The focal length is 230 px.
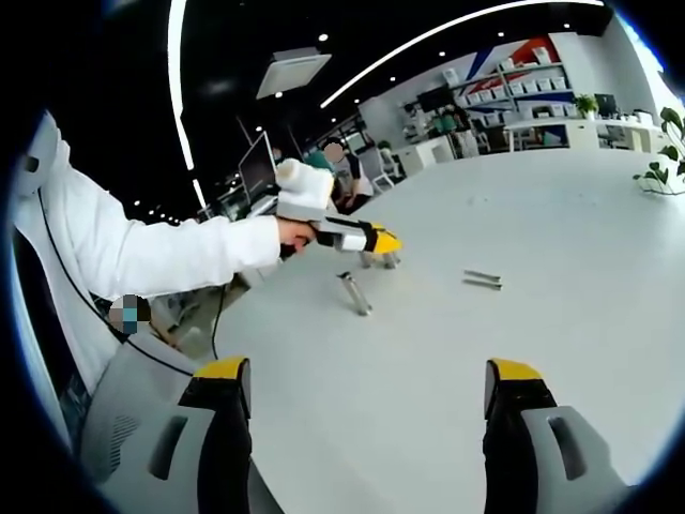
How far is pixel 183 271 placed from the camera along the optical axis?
22.7 centimetres

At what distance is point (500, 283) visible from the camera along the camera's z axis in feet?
0.742

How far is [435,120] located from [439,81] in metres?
1.696

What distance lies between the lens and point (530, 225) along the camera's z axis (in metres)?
0.285

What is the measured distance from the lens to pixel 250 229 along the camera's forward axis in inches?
10.57

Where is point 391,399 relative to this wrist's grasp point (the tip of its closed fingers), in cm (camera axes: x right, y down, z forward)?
(2.6, 5.8, 4.7)

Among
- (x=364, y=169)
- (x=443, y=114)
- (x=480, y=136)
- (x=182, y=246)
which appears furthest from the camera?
(x=480, y=136)

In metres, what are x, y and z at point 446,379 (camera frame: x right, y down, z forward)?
(0.077, 0.099, 0.165)

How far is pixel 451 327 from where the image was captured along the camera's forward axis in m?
0.213

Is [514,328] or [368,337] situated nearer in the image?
[514,328]

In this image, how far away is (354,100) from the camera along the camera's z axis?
4.506 m

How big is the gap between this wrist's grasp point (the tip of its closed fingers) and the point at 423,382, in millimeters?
85

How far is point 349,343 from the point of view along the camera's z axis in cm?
25.9

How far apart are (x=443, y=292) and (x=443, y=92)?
14.130 feet

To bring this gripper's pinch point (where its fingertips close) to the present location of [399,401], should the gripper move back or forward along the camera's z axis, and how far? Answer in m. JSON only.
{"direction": "forward", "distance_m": 0.043}

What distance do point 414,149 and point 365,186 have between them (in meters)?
1.331

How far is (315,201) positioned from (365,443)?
26.2 cm

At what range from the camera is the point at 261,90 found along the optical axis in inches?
97.26

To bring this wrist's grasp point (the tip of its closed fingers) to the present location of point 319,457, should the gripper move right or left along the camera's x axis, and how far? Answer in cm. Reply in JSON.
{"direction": "left", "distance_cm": 3.6}

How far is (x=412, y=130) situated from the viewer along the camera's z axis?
440.5 centimetres

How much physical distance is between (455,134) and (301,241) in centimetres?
431.1

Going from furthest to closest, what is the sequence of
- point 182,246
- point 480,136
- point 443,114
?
point 480,136
point 443,114
point 182,246

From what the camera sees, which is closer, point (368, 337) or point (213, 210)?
point (368, 337)

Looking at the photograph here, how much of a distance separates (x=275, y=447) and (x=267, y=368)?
0.128 m

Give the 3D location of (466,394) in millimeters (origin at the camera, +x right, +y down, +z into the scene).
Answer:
(87, 105, 144)

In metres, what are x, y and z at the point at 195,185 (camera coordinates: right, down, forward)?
(-3.408, -1.636, 3.723)

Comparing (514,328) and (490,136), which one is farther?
(490,136)
